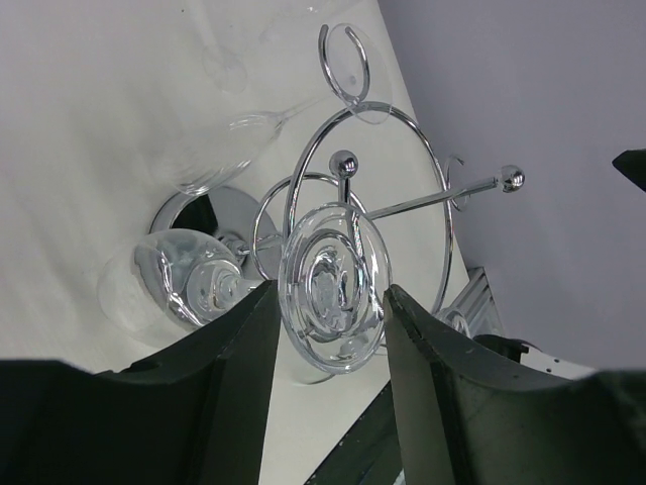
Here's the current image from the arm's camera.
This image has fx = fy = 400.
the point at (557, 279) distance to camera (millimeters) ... 781
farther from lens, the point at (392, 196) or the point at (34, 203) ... point at (392, 196)
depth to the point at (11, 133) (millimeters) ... 301
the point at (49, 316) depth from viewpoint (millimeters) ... 300
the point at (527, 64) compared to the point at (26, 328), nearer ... point at (26, 328)
